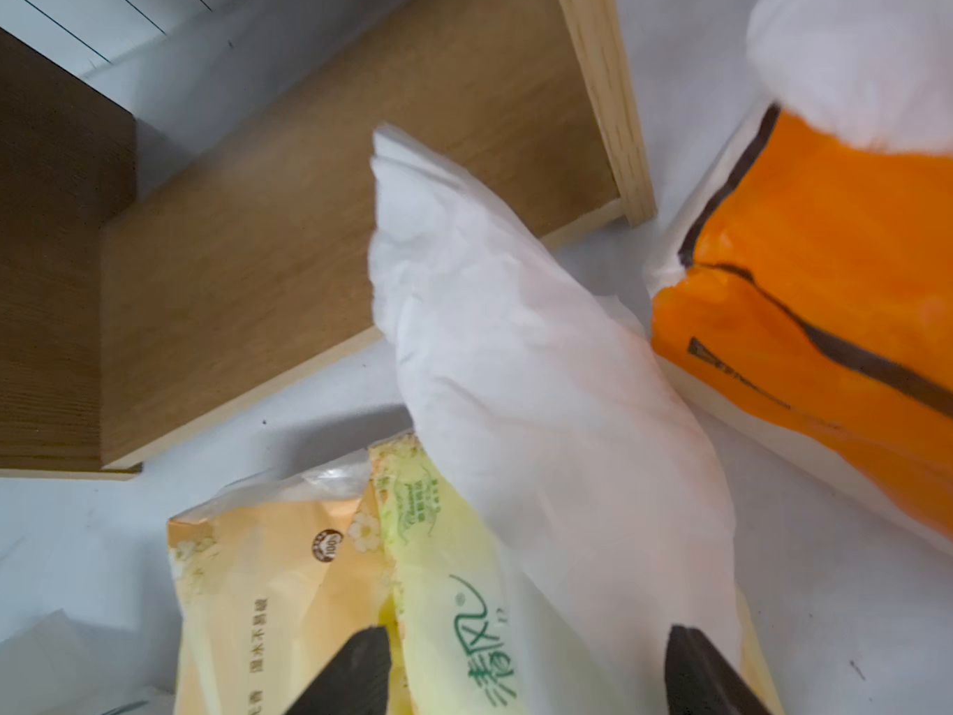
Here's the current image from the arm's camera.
Question: The bright orange pack near (952, 315) is the target. How far do I shift sideways and vertically to align? Use a full sentence.
Answer: To face the bright orange pack near (952, 315) head-on, the hand should translate 6.9 cm right and 6.3 cm up.

Question: Approach-axis distance from fingertips to the bright orange pack near (952, 315), please. Use a full sentence.
Answer: Along the tool axis, the bright orange pack near (952, 315) sits beyond the tool tip by 1.3 cm.

